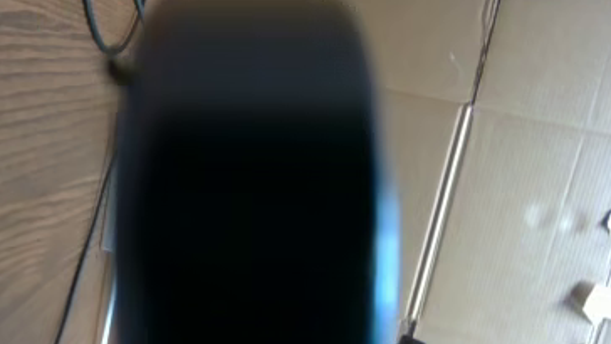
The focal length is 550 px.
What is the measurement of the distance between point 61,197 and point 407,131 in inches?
25.90

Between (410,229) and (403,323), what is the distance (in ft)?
0.566

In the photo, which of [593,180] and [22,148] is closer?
[22,148]

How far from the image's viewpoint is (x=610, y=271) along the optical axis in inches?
38.43

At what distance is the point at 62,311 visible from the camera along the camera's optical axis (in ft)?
1.487

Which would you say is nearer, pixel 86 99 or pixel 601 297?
pixel 86 99

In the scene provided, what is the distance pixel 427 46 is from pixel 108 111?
0.611 meters

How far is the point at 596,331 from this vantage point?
0.991 metres

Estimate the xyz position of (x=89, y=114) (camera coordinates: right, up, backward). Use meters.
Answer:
(-0.177, 0.047, -0.432)

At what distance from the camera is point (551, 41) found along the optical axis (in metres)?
0.924

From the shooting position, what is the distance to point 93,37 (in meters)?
0.406

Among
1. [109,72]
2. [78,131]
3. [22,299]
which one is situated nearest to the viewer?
[22,299]

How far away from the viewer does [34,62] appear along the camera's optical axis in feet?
1.064

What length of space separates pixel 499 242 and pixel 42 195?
80.1 cm

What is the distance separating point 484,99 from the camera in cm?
93.9

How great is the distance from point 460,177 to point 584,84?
24.5cm

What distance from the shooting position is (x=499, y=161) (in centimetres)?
95.4

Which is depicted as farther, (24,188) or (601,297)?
(601,297)

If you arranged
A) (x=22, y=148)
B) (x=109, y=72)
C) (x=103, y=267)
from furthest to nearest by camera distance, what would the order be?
(x=103, y=267), (x=109, y=72), (x=22, y=148)

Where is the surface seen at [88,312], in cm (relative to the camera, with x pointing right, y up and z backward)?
(-21.6, -14.0, -52.3)

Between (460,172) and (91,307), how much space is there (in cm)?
65.7

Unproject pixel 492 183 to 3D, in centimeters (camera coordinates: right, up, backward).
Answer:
(31.5, -2.0, -96.0)

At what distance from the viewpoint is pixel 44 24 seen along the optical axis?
327 millimetres
